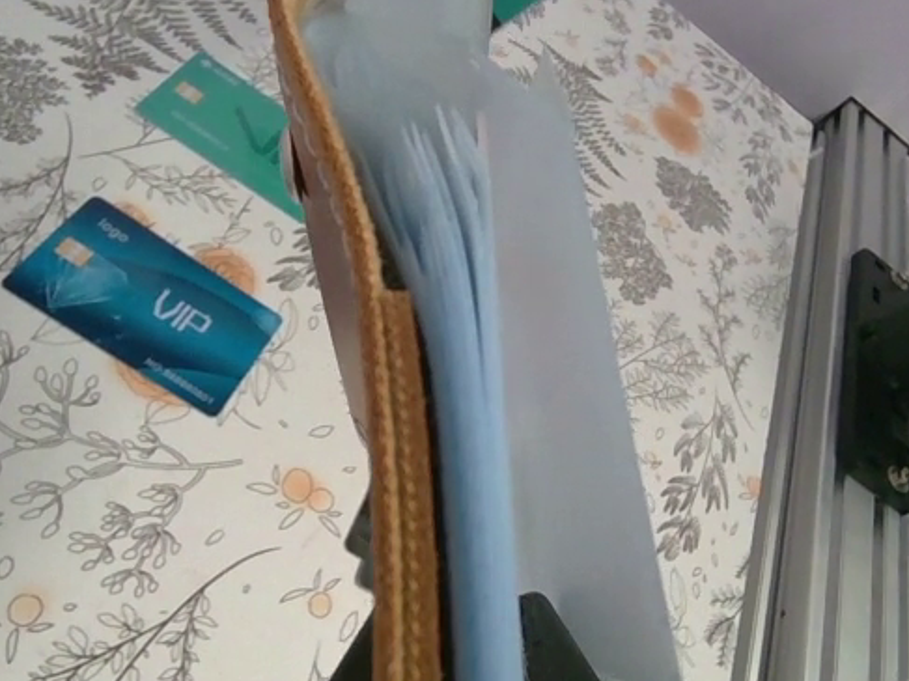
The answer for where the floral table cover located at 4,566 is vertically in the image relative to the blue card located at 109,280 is down.
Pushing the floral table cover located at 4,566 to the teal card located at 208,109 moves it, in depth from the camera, farther
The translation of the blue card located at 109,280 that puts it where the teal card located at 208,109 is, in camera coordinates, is 0.7 inches to the right, 3.1 inches up and 2.4 inches forward.
